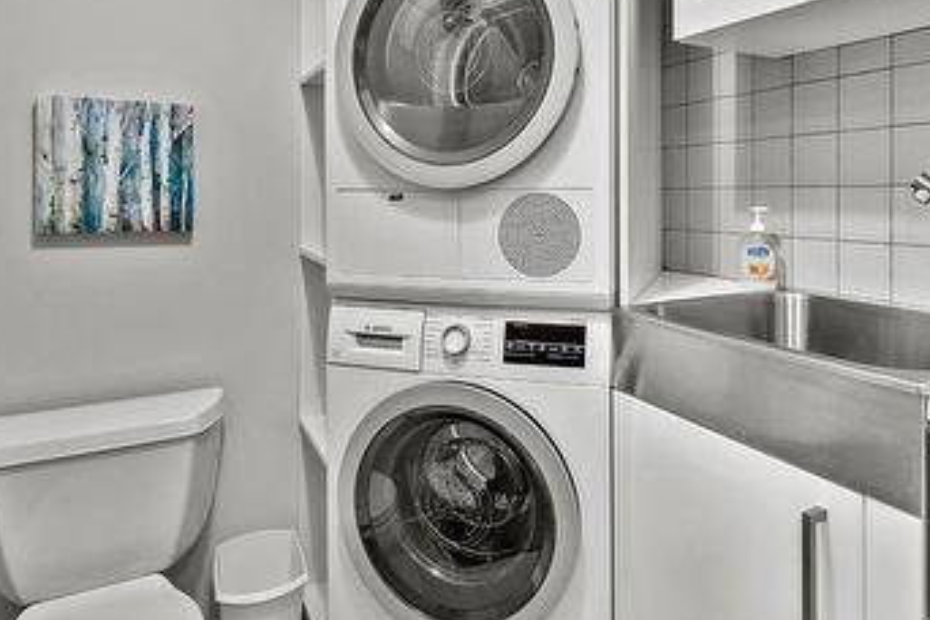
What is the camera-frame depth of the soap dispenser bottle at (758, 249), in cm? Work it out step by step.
Opposite edges: (760, 205), (760, 284)
Physical size across the view ≈ 20.6 cm
Size in the image = 284 - 205 = 79 px
Focal length ≈ 690 px
Distance = focal length * physical size / size in the image = 690 * 20.6 / 79 = 179.9 cm
